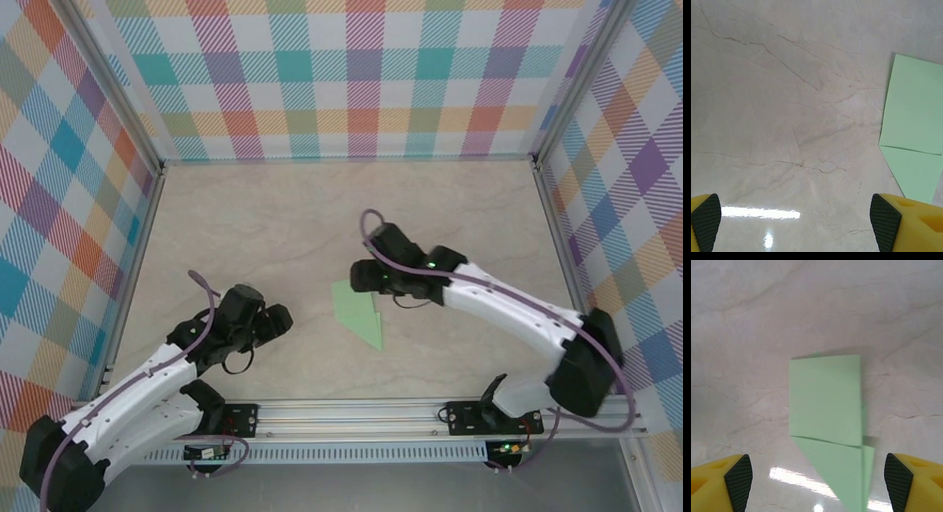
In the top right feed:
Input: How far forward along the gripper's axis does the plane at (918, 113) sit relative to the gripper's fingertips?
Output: About 164 mm, forward only.
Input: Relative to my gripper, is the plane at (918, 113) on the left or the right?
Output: Right, judging by the image.
